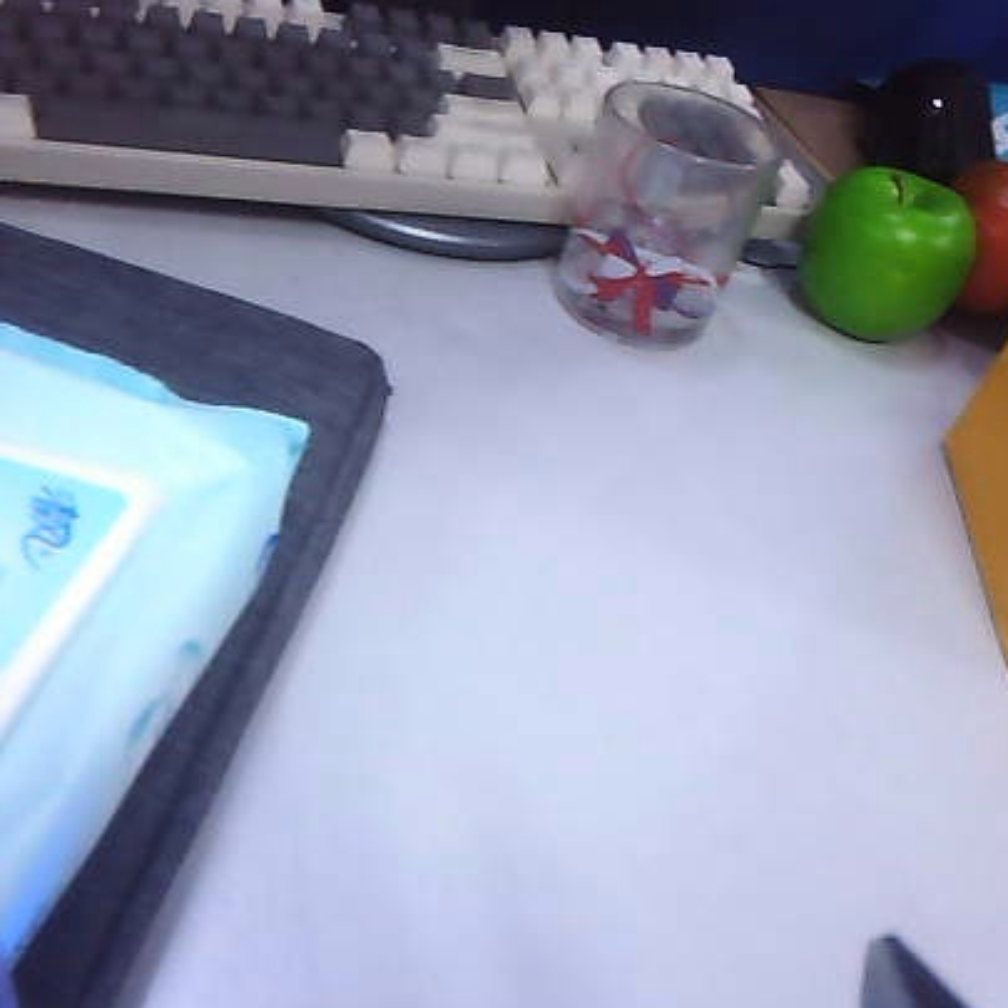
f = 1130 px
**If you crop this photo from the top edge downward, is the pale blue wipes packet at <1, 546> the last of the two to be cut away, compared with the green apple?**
yes

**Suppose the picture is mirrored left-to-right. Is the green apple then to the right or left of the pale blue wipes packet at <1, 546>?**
left

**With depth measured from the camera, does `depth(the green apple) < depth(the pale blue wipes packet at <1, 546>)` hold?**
no

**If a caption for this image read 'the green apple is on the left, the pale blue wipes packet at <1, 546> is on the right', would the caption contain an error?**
yes

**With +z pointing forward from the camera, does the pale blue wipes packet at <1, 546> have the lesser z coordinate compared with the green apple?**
yes

